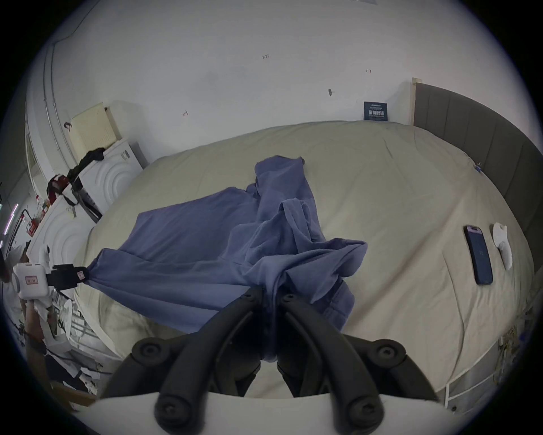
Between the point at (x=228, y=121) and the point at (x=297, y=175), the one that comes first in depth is the point at (x=297, y=175).
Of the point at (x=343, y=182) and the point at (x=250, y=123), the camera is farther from the point at (x=250, y=123).
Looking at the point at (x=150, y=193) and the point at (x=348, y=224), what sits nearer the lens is the point at (x=348, y=224).
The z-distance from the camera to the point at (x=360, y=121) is 29.3 inches.
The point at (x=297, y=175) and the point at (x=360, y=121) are 29.7 inches apart.
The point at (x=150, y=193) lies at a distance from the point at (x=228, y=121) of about 27.2 inches.
